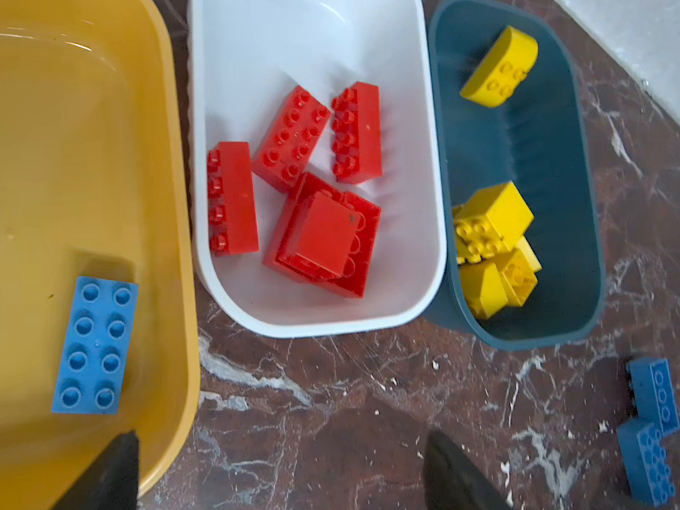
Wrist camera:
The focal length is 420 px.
Someone behind the camera has a finger on the blue brick seen at (87, 381). Should I tell them to slide it right or left to reach the long blue lego seen at (642, 449)?
=> right
A person stands across from the camera looking straight at it. To that person, is the blue brick seen at (87, 381) on the left or right side of the long blue lego seen at (642, 449)?
=> right
